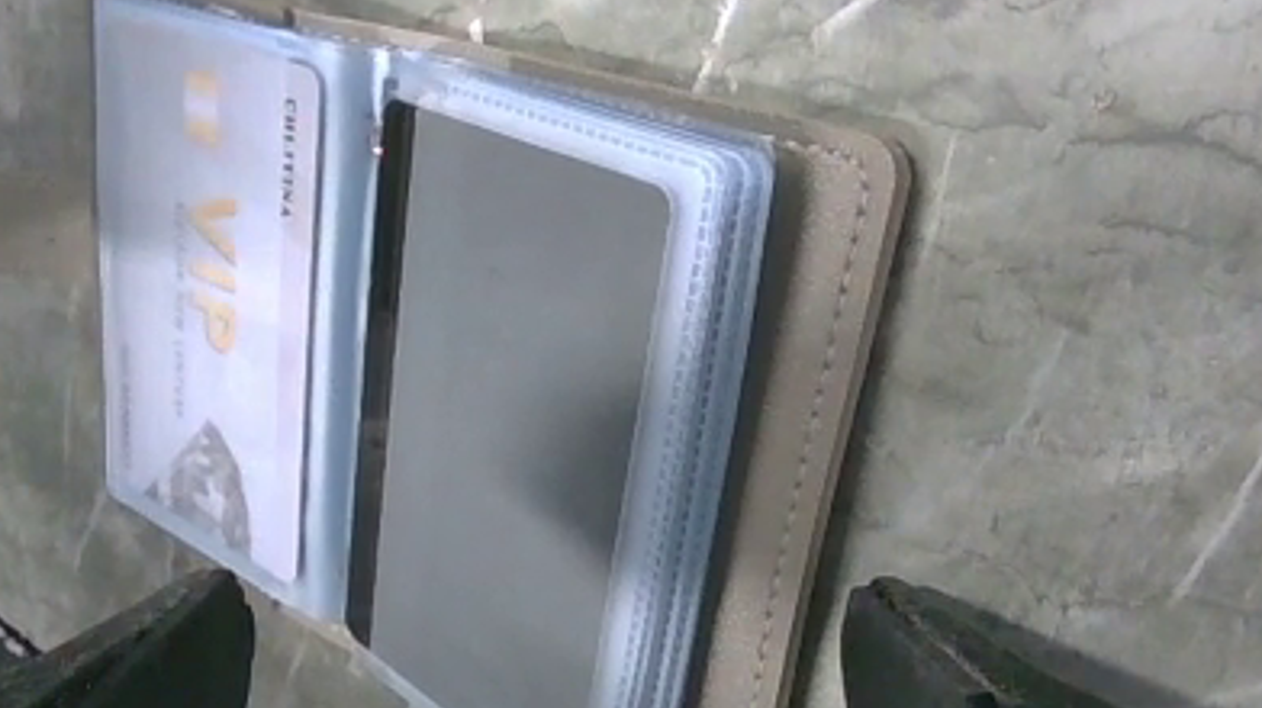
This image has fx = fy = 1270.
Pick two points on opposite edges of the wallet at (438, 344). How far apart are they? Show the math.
True span ~ 9.3 cm
Edges: (366, 650), (507, 52)
Apparent span = sqrt((507 - 366)**2 + (650 - 52)**2) = 614 px
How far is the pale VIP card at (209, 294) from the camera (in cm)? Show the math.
True span ~ 8.8 cm
Edges: (209, 24), (209, 539)
Apparent span = 539 - 24 = 515 px
Distance = focal length * true span / apparent span = 1270 * 8.8 / 515 = 21.7 cm
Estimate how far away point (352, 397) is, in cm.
19.1
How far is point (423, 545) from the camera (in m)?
0.185
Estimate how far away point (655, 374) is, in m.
0.148
